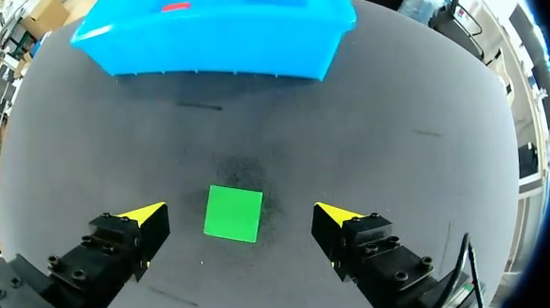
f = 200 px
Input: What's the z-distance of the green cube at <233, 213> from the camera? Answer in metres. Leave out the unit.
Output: 0.101
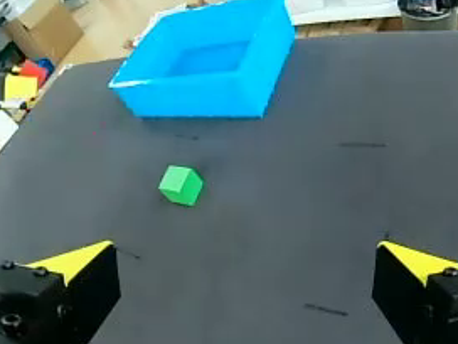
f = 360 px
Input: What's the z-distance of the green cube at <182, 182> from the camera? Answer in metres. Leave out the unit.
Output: 0.354
